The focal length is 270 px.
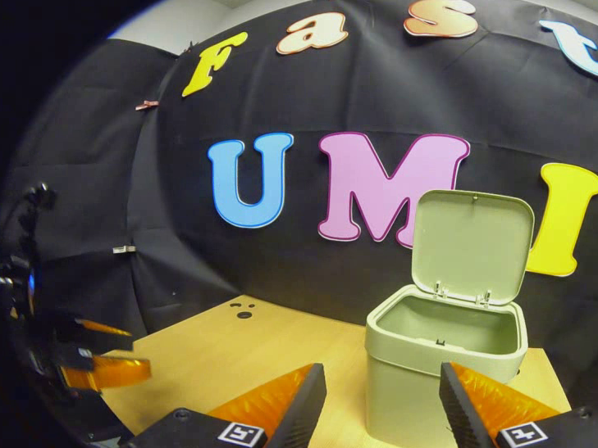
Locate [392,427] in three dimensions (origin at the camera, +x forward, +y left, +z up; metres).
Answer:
(0.254, -0.106, -0.331)

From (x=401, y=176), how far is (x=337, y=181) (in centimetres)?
15.7

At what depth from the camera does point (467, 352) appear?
0.186 m

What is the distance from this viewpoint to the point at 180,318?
0.928 m

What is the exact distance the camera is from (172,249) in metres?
0.955

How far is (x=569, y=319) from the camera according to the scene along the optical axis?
0.347 m

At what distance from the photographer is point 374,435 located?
28.8cm

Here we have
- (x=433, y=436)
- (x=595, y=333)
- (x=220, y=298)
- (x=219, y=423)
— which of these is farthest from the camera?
(x=220, y=298)

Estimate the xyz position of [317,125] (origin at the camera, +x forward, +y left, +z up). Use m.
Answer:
(0.636, -0.029, 0.286)

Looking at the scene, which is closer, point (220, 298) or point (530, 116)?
point (530, 116)

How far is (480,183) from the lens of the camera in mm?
442

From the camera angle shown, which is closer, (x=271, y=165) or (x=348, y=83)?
(x=348, y=83)

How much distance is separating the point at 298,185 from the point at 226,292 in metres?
0.578

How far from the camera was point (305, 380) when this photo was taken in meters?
0.113

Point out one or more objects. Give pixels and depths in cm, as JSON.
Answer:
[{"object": "bin", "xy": [411, 396], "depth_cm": 22.4}]

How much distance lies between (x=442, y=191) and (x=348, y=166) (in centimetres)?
29.2

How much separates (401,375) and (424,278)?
0.214 meters

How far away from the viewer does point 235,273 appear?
2.994 feet
